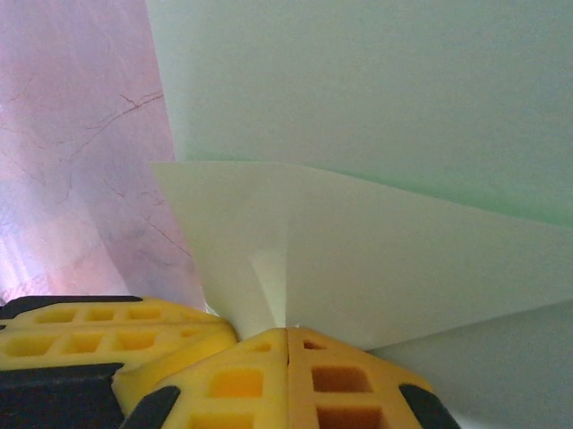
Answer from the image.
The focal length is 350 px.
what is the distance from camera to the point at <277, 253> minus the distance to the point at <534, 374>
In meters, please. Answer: 0.028 metres
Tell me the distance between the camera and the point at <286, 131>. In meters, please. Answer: 0.069 metres
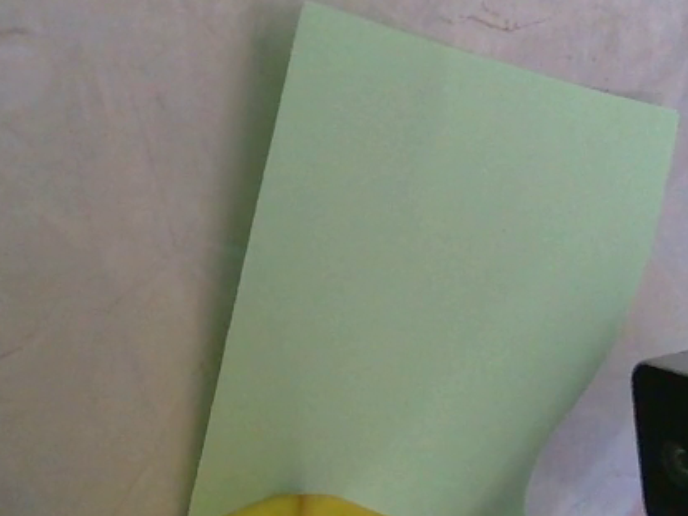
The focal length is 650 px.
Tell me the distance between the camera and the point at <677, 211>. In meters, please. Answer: 0.160 metres
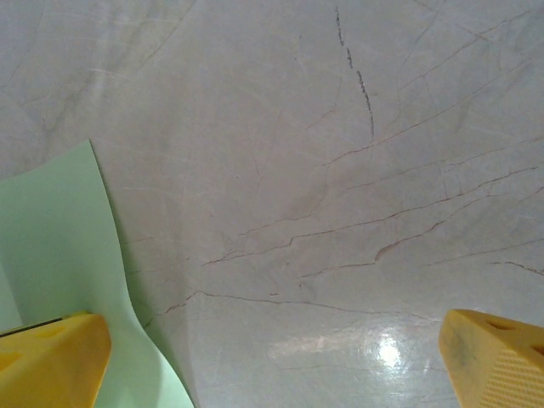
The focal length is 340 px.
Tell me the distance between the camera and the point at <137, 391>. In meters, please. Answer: 0.207 metres
